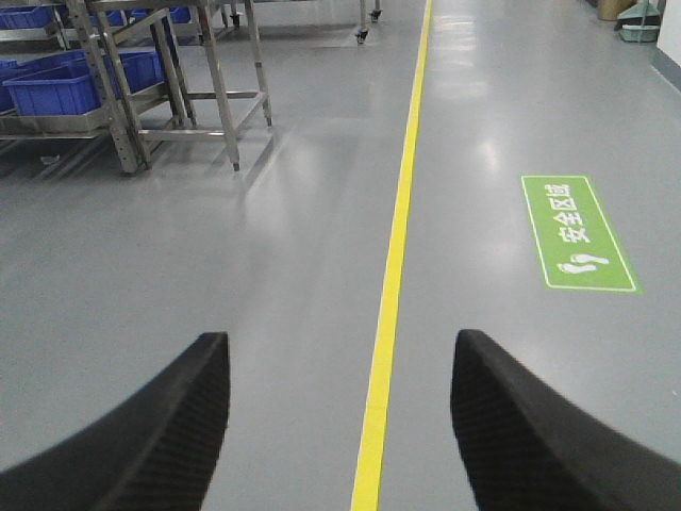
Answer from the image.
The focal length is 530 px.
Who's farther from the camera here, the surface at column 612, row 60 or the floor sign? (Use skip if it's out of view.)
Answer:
The surface at column 612, row 60
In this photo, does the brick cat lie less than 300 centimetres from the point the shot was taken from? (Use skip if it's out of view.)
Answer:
skip
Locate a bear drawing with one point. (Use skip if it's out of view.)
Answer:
skip
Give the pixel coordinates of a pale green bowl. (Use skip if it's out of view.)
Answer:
skip
